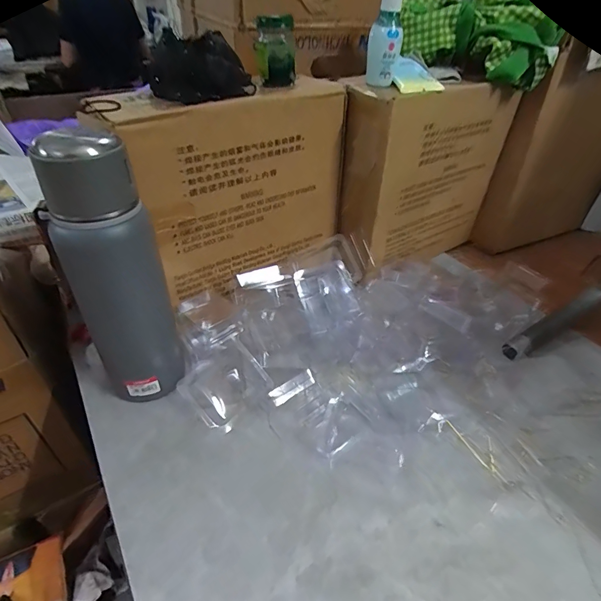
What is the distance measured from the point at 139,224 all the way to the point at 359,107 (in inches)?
12.50

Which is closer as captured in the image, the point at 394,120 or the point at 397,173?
the point at 394,120

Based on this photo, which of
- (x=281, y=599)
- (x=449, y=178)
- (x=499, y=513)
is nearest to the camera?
(x=281, y=599)

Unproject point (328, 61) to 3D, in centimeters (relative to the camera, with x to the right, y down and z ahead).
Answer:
(4.7, -40.2, 65.7)

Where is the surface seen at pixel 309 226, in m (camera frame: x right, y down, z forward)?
(0.013, -0.105, 0.556)

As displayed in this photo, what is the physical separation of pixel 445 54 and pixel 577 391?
483 mm

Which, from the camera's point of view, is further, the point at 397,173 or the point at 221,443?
the point at 397,173

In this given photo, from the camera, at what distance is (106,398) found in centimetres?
44.7

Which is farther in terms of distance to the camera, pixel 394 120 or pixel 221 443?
pixel 394 120

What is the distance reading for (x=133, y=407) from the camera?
438mm

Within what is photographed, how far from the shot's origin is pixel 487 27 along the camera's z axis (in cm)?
50.2

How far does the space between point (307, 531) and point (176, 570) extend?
11.0cm

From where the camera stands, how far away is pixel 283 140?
46.0 cm

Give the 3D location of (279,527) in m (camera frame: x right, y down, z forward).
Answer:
(-0.019, 0.198, 0.340)

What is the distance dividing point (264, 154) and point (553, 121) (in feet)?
1.525

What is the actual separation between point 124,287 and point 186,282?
0.099 metres

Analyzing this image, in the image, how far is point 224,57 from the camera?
0.416m

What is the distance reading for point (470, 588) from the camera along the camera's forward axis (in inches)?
12.27

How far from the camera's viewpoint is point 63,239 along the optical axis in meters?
0.323

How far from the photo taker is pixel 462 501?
36.4cm

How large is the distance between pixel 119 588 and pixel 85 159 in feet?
1.802

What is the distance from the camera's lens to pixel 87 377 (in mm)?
472

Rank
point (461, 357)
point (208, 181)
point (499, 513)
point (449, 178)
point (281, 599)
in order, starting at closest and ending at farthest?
point (281, 599) → point (499, 513) → point (208, 181) → point (461, 357) → point (449, 178)
